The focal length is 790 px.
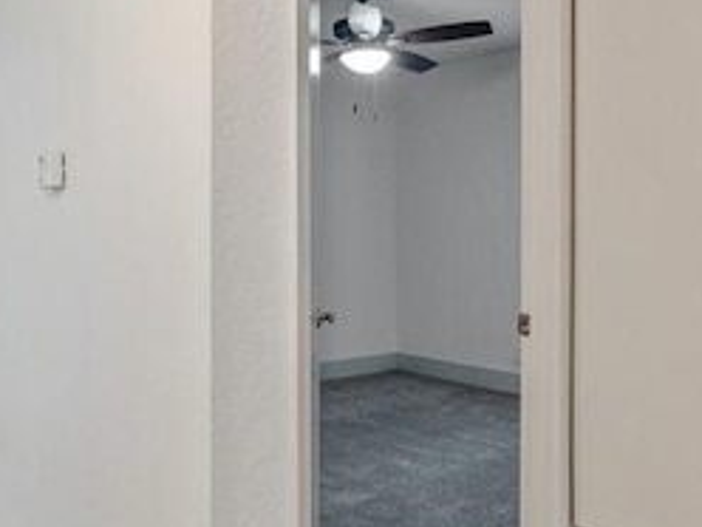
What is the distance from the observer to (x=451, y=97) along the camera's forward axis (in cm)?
629

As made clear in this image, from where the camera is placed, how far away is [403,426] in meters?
4.98

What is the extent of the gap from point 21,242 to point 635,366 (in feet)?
5.97

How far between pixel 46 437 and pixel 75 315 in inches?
17.9

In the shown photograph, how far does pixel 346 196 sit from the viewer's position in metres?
6.60

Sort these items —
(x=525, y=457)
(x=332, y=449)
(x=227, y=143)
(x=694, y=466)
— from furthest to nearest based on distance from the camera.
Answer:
(x=332, y=449) → (x=525, y=457) → (x=694, y=466) → (x=227, y=143)

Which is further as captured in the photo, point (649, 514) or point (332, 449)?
point (332, 449)

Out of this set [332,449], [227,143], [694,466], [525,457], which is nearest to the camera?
[227,143]

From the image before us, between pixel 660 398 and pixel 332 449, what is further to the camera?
pixel 332 449

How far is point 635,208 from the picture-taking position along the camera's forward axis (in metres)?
1.97

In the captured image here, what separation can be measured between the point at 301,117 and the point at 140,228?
440 mm

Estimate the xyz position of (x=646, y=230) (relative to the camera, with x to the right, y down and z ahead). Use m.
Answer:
(0.75, -0.08, 1.94)

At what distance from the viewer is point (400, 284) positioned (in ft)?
22.4

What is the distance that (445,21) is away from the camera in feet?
15.1

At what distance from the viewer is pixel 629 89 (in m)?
1.97

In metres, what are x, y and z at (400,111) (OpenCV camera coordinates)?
(0.44, -1.30, 6.72)

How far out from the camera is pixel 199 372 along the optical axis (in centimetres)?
154

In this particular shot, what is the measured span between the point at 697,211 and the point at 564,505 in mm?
885

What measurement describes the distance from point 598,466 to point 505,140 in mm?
4120

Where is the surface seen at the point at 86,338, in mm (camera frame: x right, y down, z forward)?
(-658, 187, 2029)

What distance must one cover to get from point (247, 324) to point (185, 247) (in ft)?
0.64

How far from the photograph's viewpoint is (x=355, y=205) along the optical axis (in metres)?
6.66

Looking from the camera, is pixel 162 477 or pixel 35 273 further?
pixel 35 273
